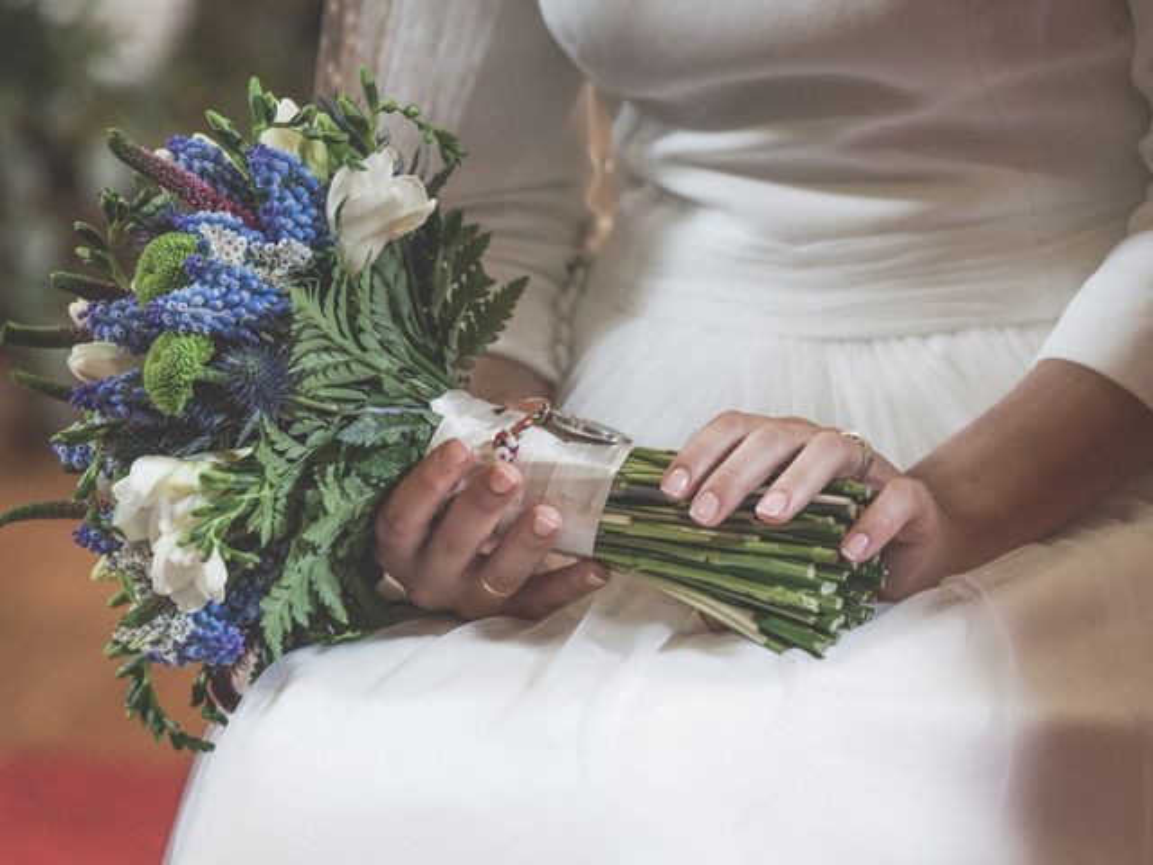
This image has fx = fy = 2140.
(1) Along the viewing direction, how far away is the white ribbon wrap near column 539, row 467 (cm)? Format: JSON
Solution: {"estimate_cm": 93}
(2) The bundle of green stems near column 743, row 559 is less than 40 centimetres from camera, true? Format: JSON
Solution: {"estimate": false}
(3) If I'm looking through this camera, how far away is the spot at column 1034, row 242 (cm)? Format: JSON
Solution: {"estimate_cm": 106}
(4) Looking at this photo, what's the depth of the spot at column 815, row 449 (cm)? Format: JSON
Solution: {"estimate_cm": 89}
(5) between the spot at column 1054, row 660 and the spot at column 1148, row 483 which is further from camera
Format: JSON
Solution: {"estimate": "spot at column 1148, row 483"}
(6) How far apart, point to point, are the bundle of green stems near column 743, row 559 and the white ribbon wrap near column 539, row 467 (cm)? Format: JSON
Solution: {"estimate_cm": 10}
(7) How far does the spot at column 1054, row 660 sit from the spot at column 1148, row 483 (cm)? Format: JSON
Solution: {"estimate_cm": 18}
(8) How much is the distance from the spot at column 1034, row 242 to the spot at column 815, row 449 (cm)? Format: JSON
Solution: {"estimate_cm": 24}
